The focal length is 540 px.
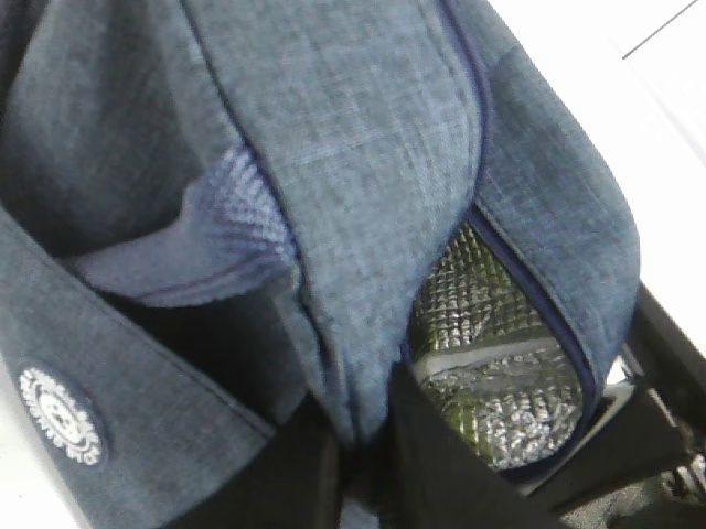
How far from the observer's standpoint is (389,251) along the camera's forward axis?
0.306 feet

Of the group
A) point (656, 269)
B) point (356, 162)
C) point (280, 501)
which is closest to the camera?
point (280, 501)

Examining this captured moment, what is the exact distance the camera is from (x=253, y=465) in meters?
0.076

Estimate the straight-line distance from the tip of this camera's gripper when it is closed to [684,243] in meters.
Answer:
0.560

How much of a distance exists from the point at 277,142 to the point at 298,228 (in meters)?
0.014

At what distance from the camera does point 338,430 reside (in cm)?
8.6

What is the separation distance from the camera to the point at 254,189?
0.269ft

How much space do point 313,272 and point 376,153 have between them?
0.078ft

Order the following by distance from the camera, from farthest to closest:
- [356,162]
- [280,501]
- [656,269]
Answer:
[656,269] > [356,162] > [280,501]

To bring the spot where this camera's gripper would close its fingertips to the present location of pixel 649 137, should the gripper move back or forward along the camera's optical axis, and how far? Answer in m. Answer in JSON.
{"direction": "forward", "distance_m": 0.516}

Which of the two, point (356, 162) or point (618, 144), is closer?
point (356, 162)

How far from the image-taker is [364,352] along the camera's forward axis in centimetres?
8.9

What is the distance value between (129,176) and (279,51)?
4.0 centimetres

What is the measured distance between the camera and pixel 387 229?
9.3 centimetres

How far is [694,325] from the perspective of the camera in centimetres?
50.5

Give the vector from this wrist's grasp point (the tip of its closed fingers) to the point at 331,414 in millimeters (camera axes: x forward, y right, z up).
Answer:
(-31, -6, 8)

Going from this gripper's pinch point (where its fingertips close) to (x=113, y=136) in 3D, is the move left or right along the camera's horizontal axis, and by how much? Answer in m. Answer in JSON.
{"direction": "left", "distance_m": 0.048}

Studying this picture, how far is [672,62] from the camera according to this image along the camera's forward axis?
2.245 feet

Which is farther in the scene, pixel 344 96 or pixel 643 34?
pixel 643 34

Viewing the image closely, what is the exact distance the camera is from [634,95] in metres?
0.669

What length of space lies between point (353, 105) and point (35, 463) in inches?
8.43

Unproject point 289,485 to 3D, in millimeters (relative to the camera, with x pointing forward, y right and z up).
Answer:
(70, -8, -31)

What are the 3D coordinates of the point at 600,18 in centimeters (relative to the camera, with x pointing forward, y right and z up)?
(70.8, 31.9, 29.6)

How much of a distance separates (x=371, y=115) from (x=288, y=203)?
0.023 metres

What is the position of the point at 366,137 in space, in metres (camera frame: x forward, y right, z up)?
(0.091, 0.002, 0.018)

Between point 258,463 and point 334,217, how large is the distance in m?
0.038
